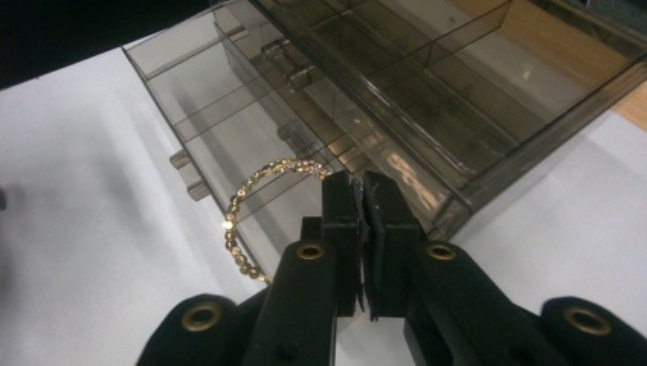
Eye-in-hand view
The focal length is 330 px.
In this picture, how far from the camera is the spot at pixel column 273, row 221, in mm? around 224 millimetres
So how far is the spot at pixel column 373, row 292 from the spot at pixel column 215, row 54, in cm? around 29.3 centimetres
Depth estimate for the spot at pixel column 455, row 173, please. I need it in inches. around 4.6 inches
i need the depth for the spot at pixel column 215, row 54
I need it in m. around 0.309 metres
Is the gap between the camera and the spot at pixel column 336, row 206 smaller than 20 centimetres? yes
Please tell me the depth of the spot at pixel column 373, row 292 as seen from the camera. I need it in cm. around 8.3 centimetres
